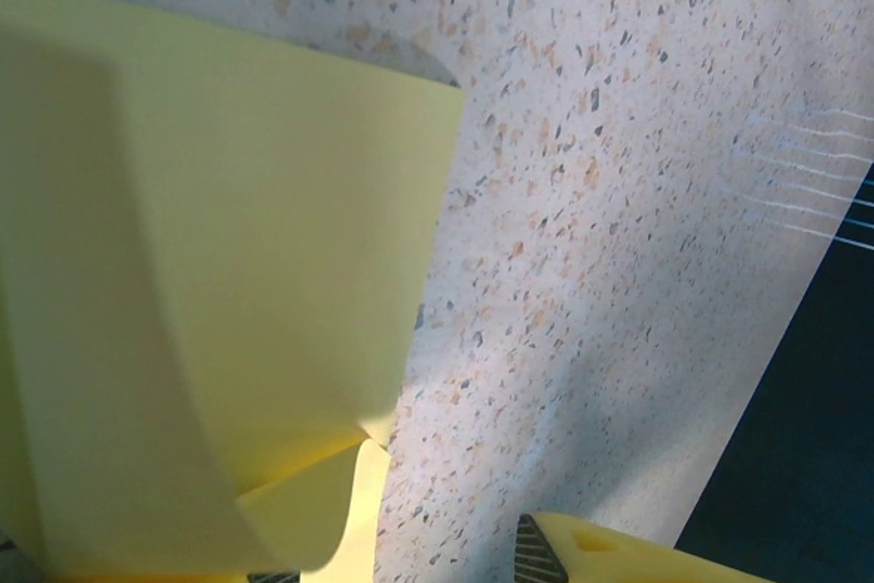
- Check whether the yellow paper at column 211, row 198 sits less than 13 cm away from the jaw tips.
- yes
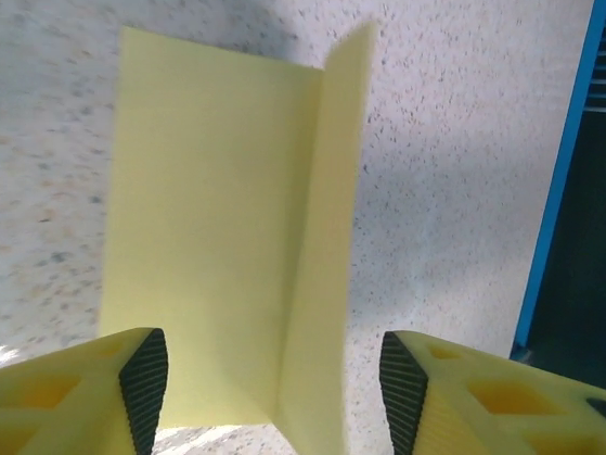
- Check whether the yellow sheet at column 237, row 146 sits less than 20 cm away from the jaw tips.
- yes
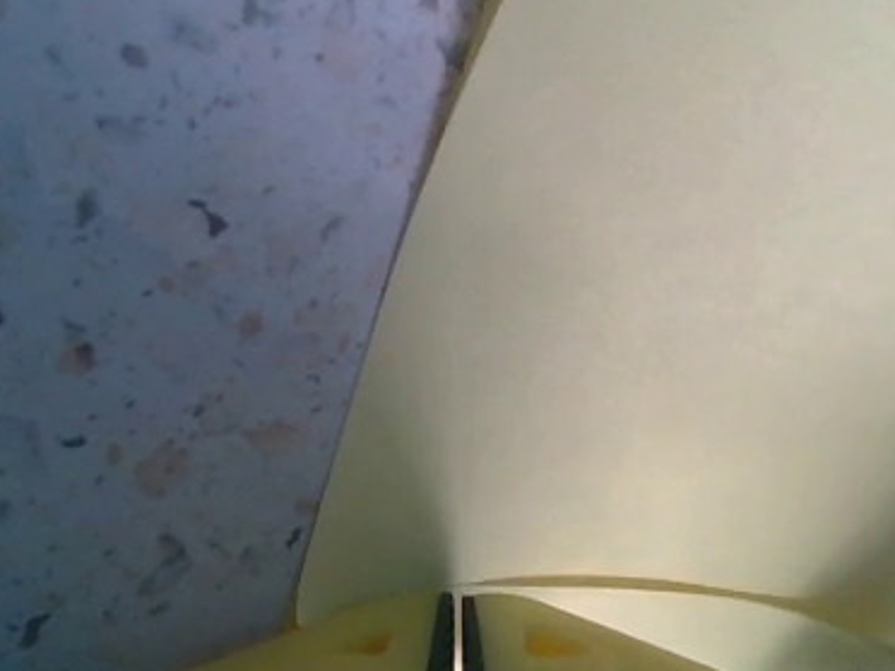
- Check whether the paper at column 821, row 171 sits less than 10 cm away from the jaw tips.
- yes
